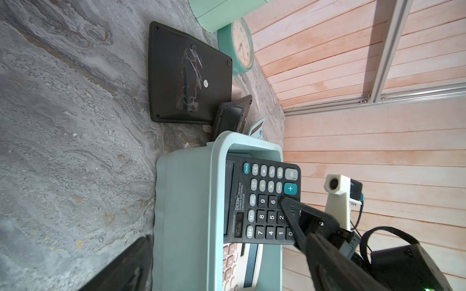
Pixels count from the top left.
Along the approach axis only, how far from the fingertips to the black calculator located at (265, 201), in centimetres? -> Roughly 11.0 cm.
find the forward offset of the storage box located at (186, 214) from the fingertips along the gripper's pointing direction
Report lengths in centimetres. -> Roughly 7.6 cm.
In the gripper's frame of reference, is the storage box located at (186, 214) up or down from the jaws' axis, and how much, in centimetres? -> 6.1 cm down.
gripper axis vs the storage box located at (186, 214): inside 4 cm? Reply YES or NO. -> NO.
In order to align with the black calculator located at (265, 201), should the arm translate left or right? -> Right.
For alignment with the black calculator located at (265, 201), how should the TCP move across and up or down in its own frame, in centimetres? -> 5.1 cm to the right, 7.7 cm down.
